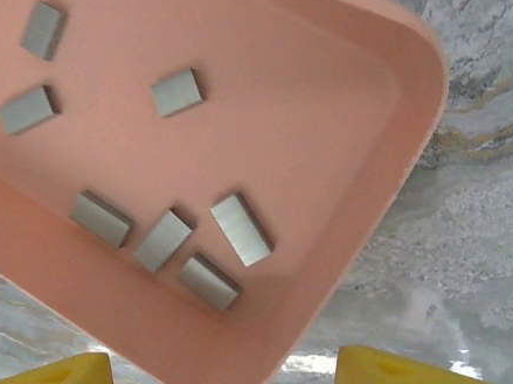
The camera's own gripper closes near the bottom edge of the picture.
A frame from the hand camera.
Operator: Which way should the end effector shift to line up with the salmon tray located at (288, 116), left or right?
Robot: Right
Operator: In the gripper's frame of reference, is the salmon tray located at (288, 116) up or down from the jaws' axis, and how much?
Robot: Up 2.9 cm
